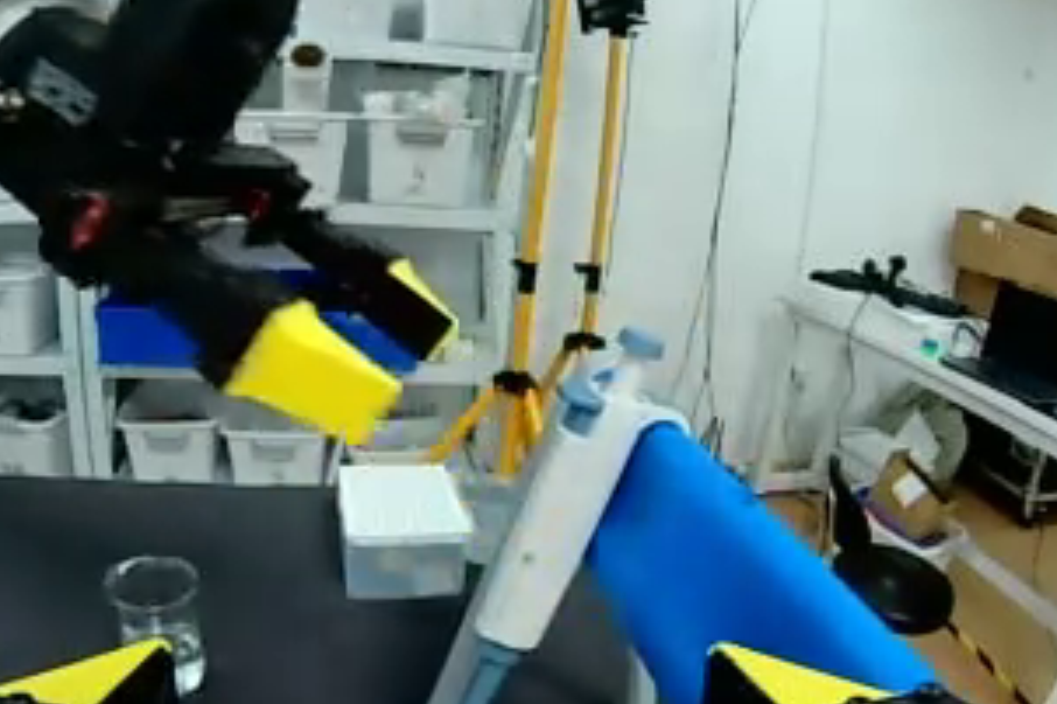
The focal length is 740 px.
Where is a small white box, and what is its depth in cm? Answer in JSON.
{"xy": [400, 523], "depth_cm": 60.2}
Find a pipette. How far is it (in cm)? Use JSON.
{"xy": [533, 523], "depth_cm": 29.0}
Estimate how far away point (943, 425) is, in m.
2.52
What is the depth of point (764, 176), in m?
2.49
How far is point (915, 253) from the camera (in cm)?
269.2
